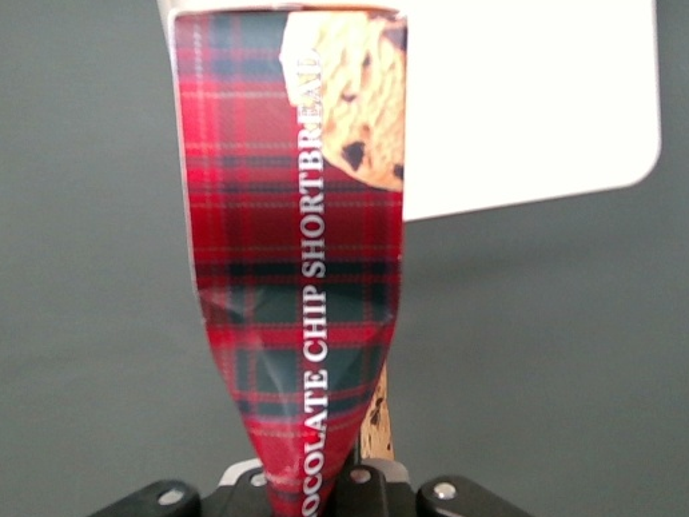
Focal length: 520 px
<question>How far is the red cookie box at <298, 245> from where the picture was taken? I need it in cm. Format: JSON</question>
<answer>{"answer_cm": 9.0}</answer>
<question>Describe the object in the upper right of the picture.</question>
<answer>It is a plain, flat-looking bright white object with a rounded corner.</answer>
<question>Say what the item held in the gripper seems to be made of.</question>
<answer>It seems to be made of thin, glossy printed cardboard.</answer>
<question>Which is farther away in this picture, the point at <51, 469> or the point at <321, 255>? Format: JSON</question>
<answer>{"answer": "point at <51, 469>"}</answer>
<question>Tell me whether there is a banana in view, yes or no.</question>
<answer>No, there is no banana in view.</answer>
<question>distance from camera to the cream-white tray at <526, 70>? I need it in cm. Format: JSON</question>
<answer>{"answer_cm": 41.1}</answer>
